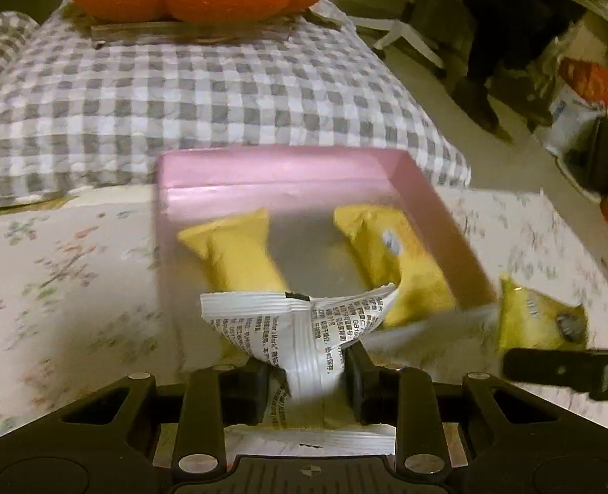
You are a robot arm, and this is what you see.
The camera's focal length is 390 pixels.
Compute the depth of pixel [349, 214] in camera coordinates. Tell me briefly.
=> Pixel [349, 214] has a depth from the camera of 326 millimetres.
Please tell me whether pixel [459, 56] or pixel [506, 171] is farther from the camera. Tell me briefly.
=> Of pixel [459, 56] and pixel [506, 171], the one sitting further away is pixel [459, 56].
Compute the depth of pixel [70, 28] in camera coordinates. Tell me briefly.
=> Pixel [70, 28] lies at roughly 383 millimetres from the camera.
